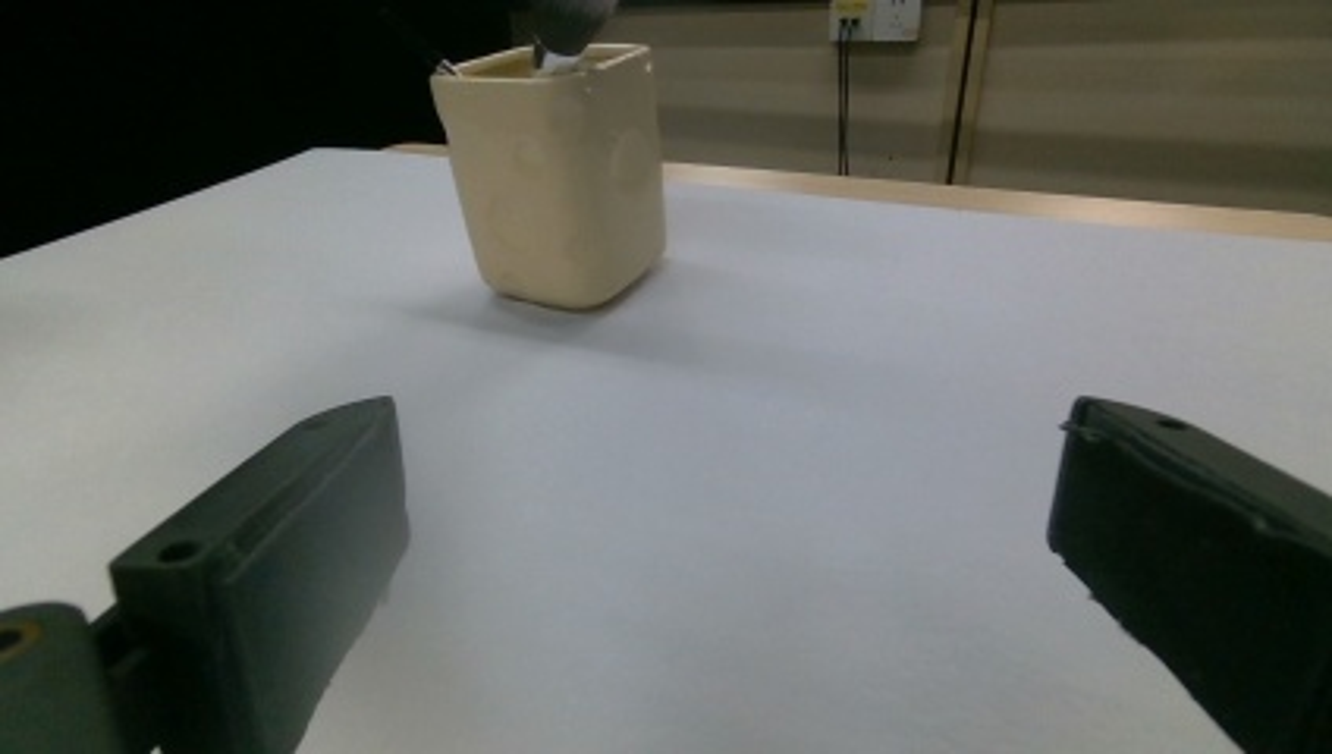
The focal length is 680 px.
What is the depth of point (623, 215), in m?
0.317
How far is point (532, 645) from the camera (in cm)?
18.2
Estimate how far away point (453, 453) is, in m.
0.253
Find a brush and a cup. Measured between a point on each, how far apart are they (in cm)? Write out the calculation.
Brush: pixel (557, 54), depth ≈ 26.8 cm
Cup: pixel (551, 133), depth ≈ 27.8 cm
Difference across the image ≈ 2.8 cm
Depth difference = 27.8 − 26.8 = 1.0 cm
Straight-line distance = √(difference across the image² + depth difference²) = √(2.8² + 1.0²) = 3.0 cm
